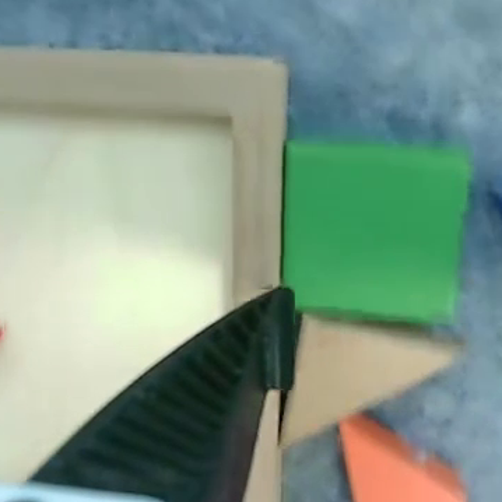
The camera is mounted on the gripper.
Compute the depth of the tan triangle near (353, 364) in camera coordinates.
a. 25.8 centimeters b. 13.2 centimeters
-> b
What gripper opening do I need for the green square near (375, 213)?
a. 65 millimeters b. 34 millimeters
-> b
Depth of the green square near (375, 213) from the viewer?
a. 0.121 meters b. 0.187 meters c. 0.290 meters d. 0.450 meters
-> a
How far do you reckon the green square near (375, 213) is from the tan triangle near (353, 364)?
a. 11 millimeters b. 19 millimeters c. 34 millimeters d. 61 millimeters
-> c
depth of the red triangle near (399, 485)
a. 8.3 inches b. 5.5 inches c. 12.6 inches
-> b
